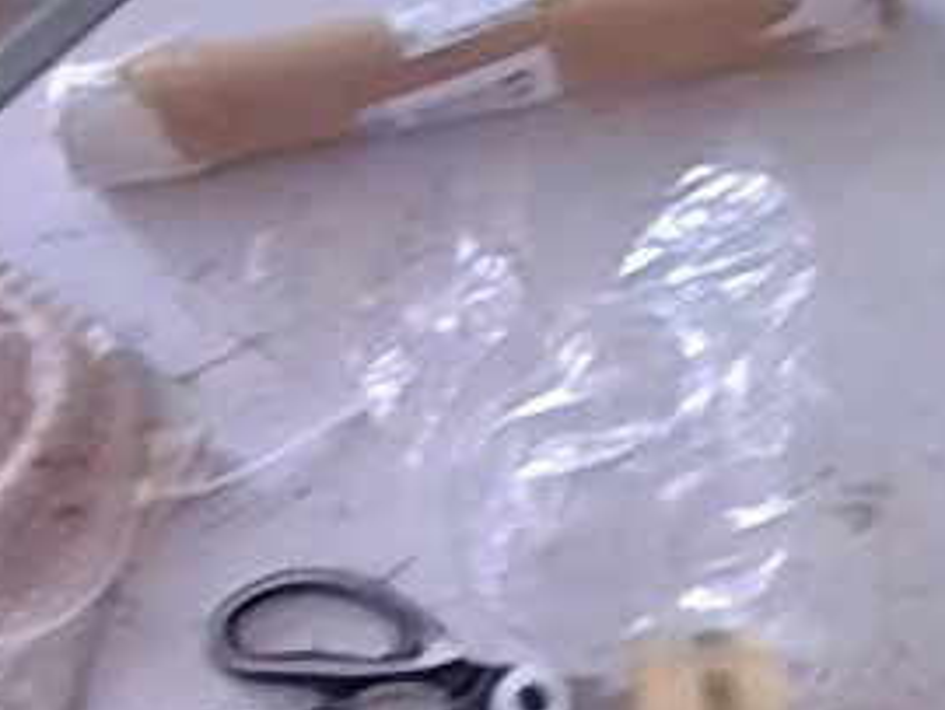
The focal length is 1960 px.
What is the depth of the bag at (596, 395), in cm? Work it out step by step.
Opposite edges: (698, 162), (698, 628)
Physical size ≈ 16.7 cm
Apparent size = 628 - 162 = 466 px
Depth = focal length · physical size / apparent size = 1960 · 16.7 / 466 = 70.2 cm
